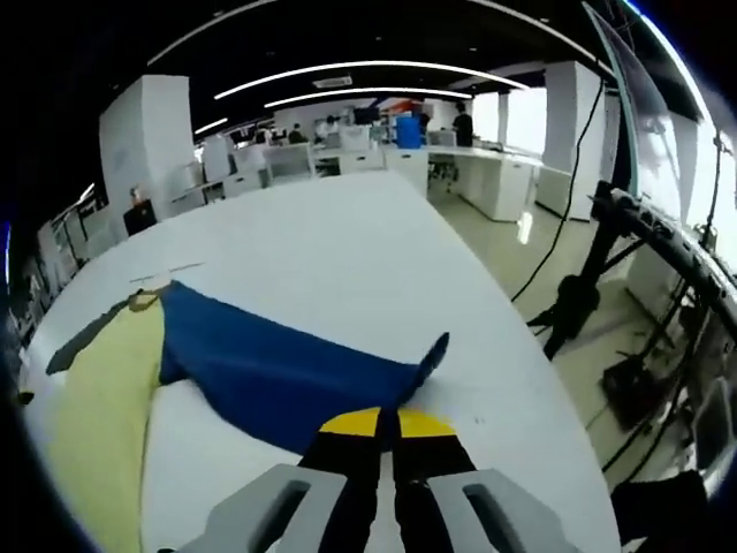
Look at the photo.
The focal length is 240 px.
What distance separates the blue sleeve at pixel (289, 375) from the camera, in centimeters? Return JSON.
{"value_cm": 17.4}
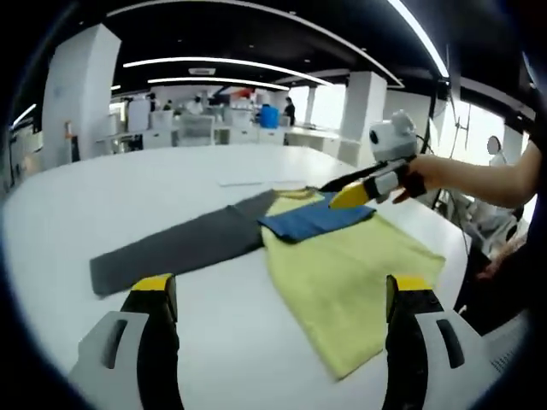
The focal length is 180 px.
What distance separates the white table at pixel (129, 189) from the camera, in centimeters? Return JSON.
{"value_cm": 39.6}
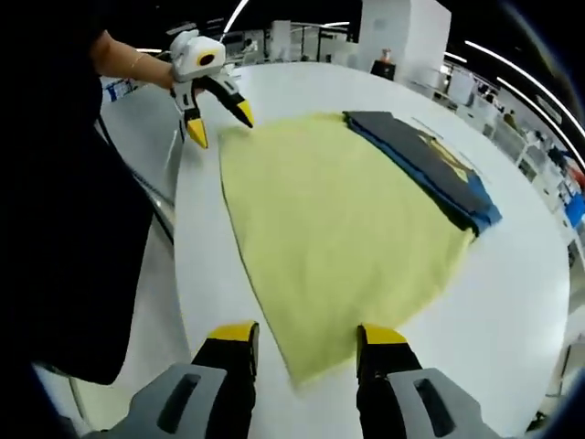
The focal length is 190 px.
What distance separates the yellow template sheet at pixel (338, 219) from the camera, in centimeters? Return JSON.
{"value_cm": 17.5}
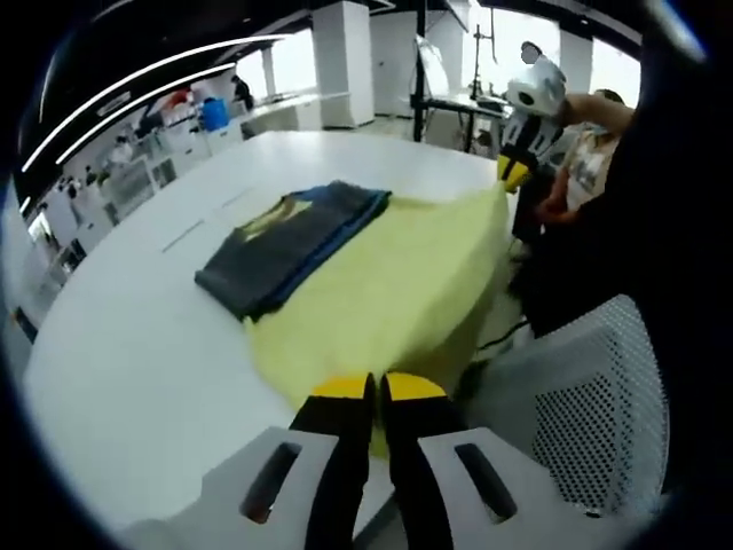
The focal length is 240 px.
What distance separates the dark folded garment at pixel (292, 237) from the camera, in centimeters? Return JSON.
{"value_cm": 32.7}
